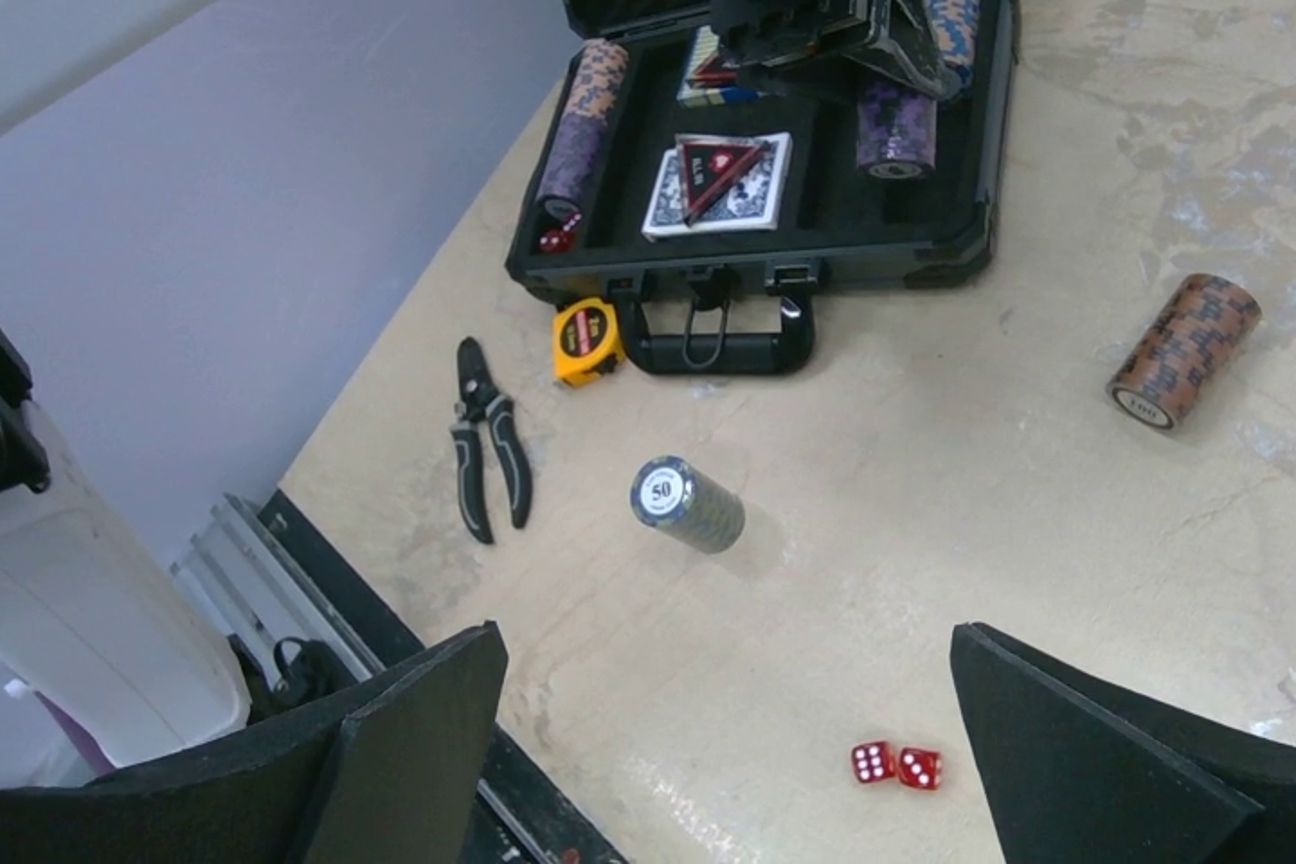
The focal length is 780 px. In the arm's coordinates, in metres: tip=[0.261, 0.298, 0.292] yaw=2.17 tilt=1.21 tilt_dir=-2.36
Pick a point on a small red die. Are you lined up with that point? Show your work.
Small red die: pixel (870, 755)
Spot straight below the gripper: (972, 737)
Error right in the image ≈ -0.047 m
Error up in the image ≈ -0.007 m
Image right, in the arm's axes = (cos(yaw), sin(yaw)) = (cos(2.17), sin(2.17)) = (-0.564, 0.826)
Image up, in the arm's axes = (-sin(yaw), cos(yaw)) = (-0.826, -0.564)
Move = error right * image right + error up * image up = -0.047 * (-0.564, 0.826) + (-0.007) * (-0.826, -0.564) = (0.032, -0.035) m
New position = tip + move = (0.261, 0.298) + (0.032, -0.035) = (0.293, 0.263) m
Length of the move = sqrt(0.032^2 + (-0.035)^2) = 0.047 m
Lined up (within 0.02 m)? 0.047 >= 0.02, so no
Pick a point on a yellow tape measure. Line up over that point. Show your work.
Yellow tape measure: pixel (584, 333)
Spot straight below the gripper: (972, 737)
Error right in the image ≈ -0.226 m
Error up in the image ≈ 0.272 m
Image right, in the arm's axes = (cos(yaw), sin(yaw)) = (cos(2.17), sin(2.17)) = (-0.564, 0.826)
Image up, in the arm's axes = (-sin(yaw), cos(yaw)) = (-0.826, -0.564)
Move = error right * image right + error up * image up = -0.226 * (-0.564, 0.826) + 0.272 * (-0.826, -0.564) = (-0.097, -0.340) m
New position = tip + move = (0.261, 0.298) + (-0.097, -0.340) = (0.164, -0.042) m
Length of the move = sqrt((-0.097)^2 + (-0.340)^2) = 0.354 m
Lined up to begin with (within 0.02 m)? 0.354 >= 0.02, so no
